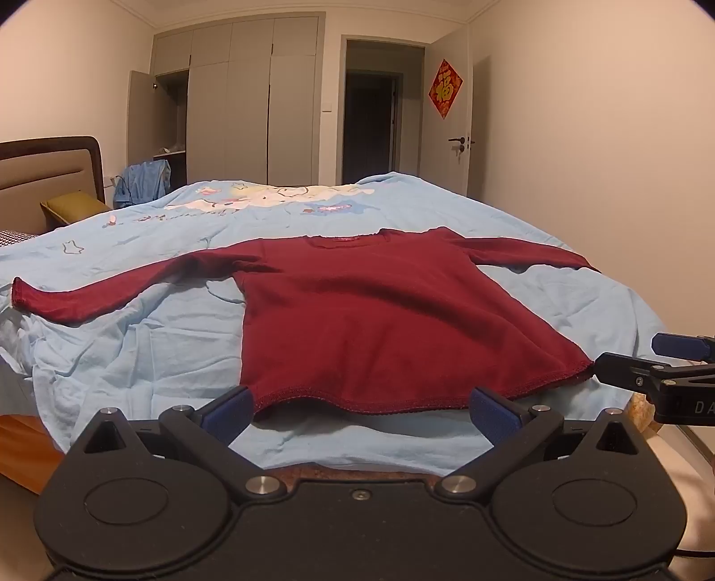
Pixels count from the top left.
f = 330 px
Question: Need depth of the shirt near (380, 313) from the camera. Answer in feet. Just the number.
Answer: 1.3

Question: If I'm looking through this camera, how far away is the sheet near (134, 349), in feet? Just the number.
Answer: 0.9

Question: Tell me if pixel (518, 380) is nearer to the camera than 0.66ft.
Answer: no

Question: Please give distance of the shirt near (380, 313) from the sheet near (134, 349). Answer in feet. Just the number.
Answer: 0.9

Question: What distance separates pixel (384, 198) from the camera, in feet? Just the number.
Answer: 4.2

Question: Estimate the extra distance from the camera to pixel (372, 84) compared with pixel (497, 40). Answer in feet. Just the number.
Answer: 6.7

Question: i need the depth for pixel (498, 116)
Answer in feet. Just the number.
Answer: 7.5

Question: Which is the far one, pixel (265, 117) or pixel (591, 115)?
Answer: pixel (265, 117)

